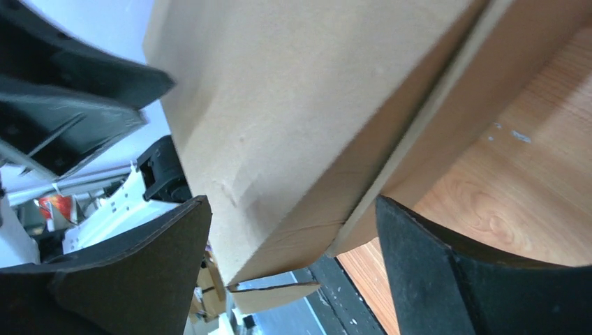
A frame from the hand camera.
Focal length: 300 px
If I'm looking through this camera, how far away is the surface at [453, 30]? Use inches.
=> about 3.2 in
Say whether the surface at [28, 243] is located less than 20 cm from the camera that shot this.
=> no
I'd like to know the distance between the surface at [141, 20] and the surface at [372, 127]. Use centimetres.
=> about 59.4 cm
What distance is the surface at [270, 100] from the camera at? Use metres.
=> about 0.140 m
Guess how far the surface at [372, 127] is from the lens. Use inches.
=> about 4.1 in
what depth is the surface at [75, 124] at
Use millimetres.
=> about 179 mm
